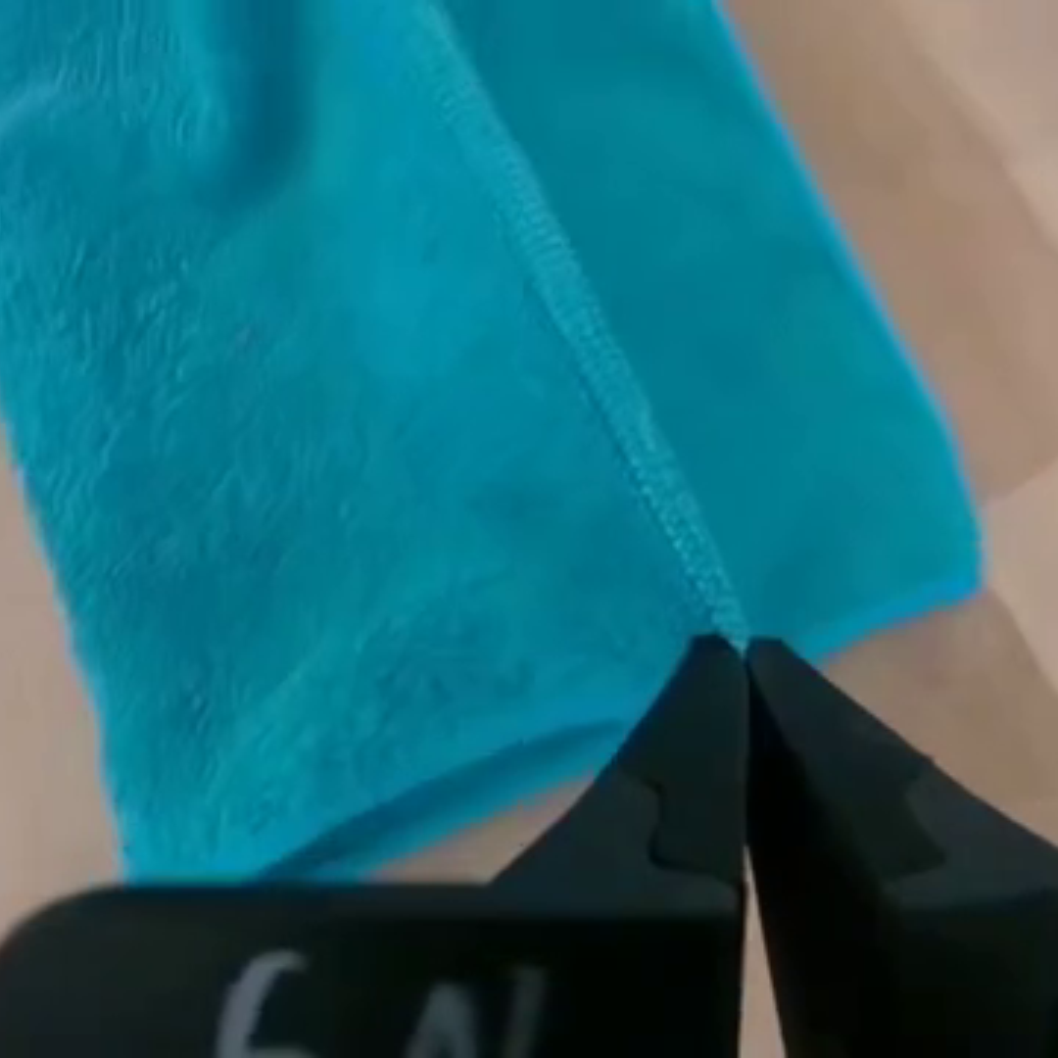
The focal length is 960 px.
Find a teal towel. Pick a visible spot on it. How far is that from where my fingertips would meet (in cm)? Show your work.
Where the fingertips would meet: pixel (755, 692), depth: about 10.9 cm
Teal towel: pixel (471, 424), depth: about 16.9 cm
Ahead = object depth - fingertip depth = 16.9 - 10.9 = 6.0 cm
Right of the fingertips: about -4.4 cm
Down from the fingertips: about -3.7 cm
Distance = sqrt(ahead^2 + right^2 + down^2) = sqrt(6.0^2 + (-4.4)^2 + (-3.7)^2) = 8.3 cm
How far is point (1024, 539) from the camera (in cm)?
17.6
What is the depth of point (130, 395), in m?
0.172
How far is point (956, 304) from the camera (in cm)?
18.3
